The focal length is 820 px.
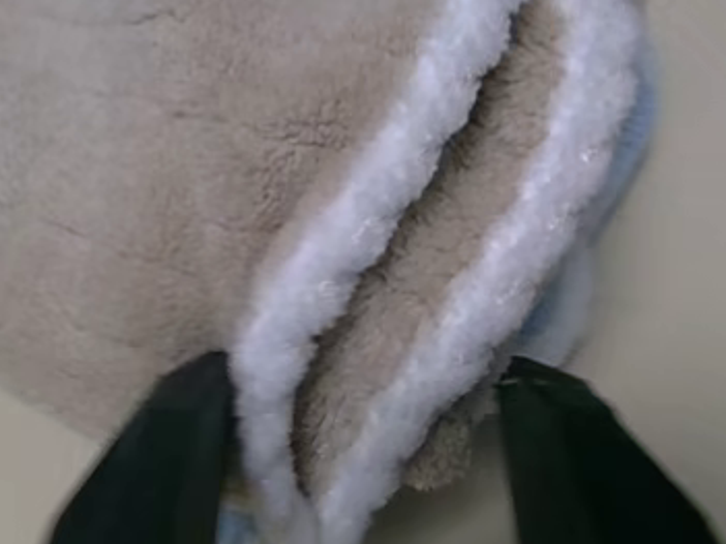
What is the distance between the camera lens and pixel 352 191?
0.133 m

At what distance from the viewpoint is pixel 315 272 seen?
0.131 metres

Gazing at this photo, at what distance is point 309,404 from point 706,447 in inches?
3.99

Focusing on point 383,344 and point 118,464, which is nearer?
point 118,464

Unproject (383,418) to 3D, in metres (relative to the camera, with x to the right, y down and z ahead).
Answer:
(0.003, 0.024, 0.132)

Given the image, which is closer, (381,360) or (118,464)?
(118,464)

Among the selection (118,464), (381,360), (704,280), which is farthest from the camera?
(704,280)

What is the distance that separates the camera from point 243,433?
0.129 m

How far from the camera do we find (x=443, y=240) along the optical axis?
5.38 inches

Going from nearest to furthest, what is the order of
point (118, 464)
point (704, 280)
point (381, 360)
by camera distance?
1. point (118, 464)
2. point (381, 360)
3. point (704, 280)

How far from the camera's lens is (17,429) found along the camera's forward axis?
0.217 metres

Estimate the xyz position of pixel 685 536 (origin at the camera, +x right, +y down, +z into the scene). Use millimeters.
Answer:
(34, 28, 89)

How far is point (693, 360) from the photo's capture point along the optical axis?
0.677ft

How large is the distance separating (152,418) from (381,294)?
0.155 feet

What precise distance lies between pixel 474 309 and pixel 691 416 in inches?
3.66

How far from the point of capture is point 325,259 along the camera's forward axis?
0.431 feet

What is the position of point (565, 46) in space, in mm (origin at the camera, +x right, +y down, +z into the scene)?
(33, -36, 139)

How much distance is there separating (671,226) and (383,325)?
0.425 feet

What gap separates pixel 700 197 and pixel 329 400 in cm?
15.0

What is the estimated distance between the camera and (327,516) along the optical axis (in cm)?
13.1

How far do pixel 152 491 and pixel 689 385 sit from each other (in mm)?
149

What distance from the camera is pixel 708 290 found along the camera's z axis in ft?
0.722
